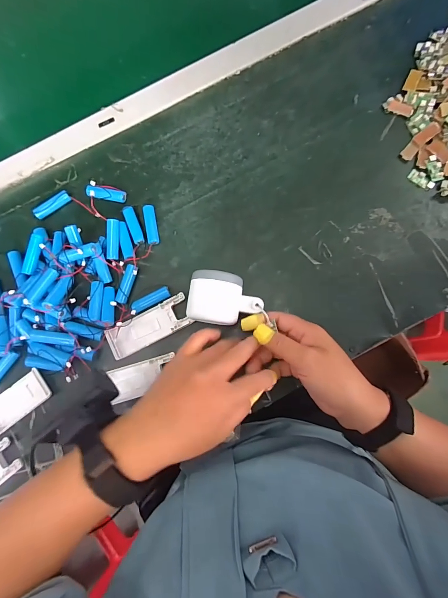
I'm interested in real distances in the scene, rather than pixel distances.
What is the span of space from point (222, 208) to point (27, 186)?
26.4 cm

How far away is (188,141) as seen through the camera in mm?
414

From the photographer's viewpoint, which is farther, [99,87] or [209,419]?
[99,87]

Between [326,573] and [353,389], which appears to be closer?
[326,573]

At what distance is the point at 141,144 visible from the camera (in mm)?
413

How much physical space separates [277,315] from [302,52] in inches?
14.69

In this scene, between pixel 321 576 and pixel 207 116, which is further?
pixel 207 116

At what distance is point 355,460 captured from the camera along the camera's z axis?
305 mm

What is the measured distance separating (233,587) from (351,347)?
252mm

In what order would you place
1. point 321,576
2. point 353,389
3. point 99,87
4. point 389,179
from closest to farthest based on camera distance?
point 321,576
point 353,389
point 389,179
point 99,87

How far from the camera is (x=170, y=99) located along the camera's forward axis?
1.392ft

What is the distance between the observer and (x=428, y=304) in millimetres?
364

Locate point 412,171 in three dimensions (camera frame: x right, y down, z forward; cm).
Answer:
(24.0, -16.2, 38.9)

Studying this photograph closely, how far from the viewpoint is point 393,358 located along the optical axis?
94.4cm

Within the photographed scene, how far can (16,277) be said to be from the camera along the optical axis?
0.382 m

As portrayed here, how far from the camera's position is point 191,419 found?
0.833ft

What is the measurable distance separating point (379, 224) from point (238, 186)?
186 mm

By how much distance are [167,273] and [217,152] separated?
0.584 ft

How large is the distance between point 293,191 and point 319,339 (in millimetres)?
203

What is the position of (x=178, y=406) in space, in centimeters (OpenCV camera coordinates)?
(-3.8, 8.9, 25.2)

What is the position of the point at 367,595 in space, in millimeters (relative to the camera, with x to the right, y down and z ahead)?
(96, 199, 205)

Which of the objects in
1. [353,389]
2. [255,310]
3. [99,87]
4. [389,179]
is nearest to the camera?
[353,389]

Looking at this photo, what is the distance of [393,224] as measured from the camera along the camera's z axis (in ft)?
1.249
